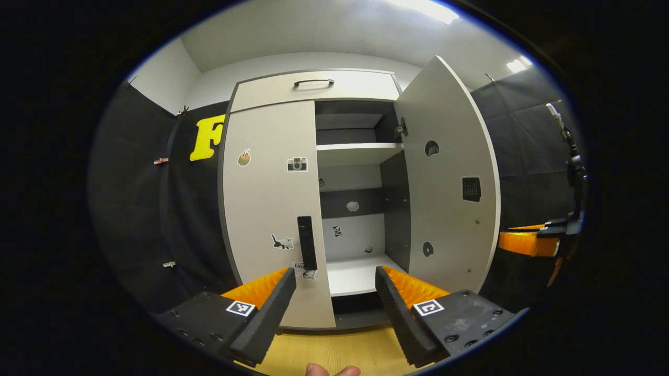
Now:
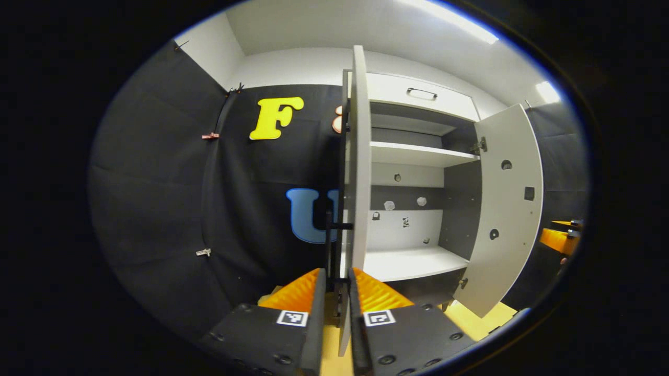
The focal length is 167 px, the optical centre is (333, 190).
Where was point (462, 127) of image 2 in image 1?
[385, 112]
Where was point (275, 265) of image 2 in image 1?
[227, 276]
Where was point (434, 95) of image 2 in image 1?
[329, 82]
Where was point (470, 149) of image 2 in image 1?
[394, 137]
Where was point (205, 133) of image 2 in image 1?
[156, 159]
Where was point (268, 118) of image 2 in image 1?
[204, 138]
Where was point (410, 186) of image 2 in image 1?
[340, 190]
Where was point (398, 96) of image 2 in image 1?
[282, 95]
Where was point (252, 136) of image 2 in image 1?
[191, 157]
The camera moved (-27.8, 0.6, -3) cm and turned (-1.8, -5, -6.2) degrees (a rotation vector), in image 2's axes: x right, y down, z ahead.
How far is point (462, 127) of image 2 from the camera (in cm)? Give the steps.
Match in image 1: (385, 112)
Lens distortion: too large to triangulate
Estimated depth ≈ 48.2 cm
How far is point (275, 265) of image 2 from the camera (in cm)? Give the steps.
Match in image 1: (227, 276)
Lens distortion: too large to triangulate
Estimated depth ≈ 79.1 cm
